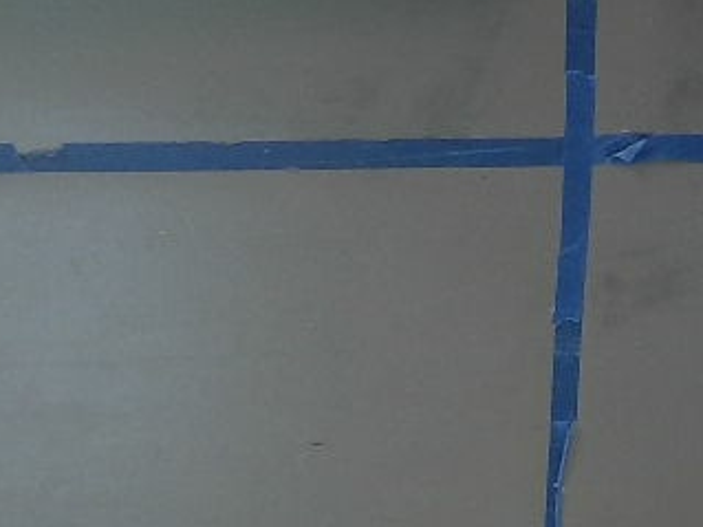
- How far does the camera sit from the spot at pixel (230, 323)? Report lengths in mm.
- Depth: 366 millimetres.
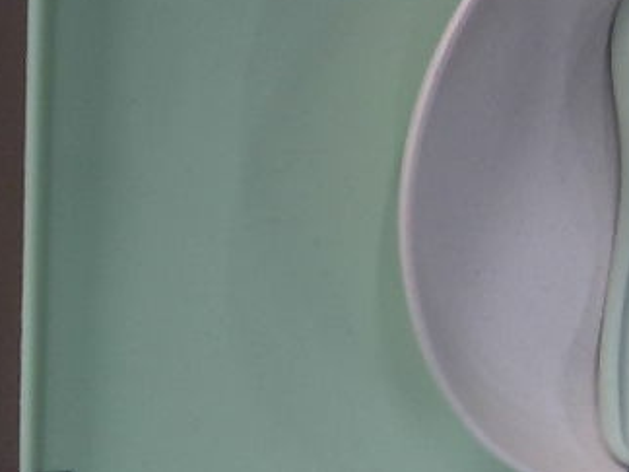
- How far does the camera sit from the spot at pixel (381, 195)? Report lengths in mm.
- Depth: 259 millimetres.
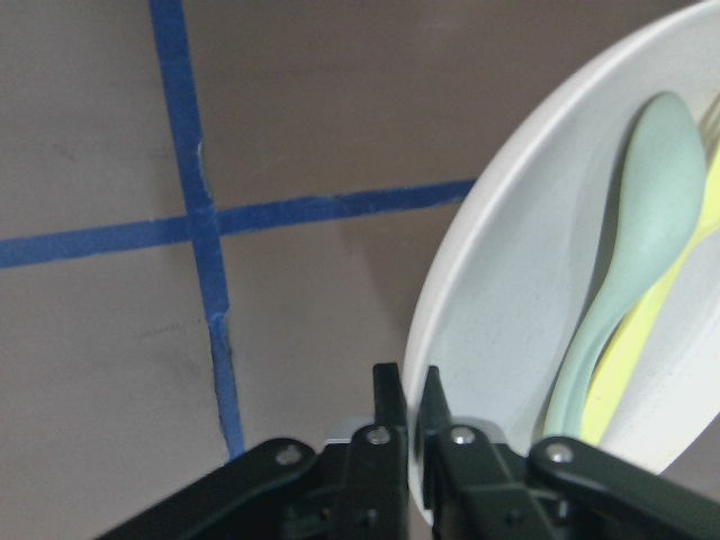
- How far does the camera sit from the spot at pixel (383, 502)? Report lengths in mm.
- Depth: 83 millimetres.
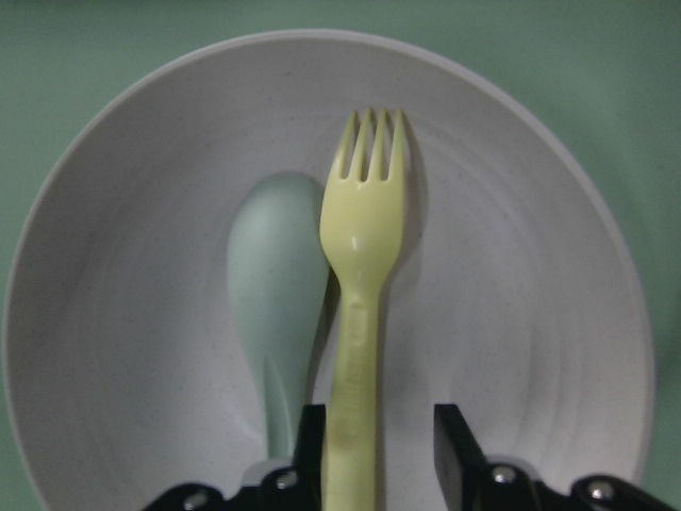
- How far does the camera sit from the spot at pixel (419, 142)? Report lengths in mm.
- Depth: 153 millimetres.
